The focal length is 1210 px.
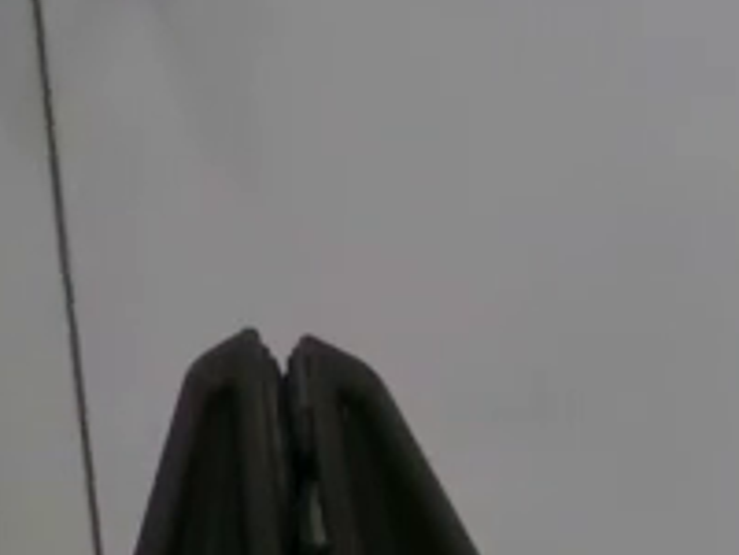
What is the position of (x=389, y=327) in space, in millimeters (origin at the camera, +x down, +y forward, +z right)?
(24, 557, 7)

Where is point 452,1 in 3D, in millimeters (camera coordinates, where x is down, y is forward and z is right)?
(-101, 475, 29)

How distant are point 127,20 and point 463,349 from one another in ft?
0.692

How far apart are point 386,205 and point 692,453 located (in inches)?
8.02

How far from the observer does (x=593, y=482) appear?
0.611m

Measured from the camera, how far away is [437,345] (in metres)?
0.563

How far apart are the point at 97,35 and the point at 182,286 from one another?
122 mm

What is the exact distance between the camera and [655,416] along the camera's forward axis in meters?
0.588

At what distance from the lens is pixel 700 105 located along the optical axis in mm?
504

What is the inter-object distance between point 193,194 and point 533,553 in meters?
0.269

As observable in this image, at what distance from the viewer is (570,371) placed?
573 mm

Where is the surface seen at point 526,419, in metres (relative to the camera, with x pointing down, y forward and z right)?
(0.070, 0.588, 0.073)

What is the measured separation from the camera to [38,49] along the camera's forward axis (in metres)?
0.495

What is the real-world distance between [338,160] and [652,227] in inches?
5.35

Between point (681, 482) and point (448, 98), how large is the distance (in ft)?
0.788

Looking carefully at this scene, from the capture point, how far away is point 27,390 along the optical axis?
1.937 ft

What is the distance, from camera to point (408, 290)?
1.794ft

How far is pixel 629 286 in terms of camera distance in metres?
0.550
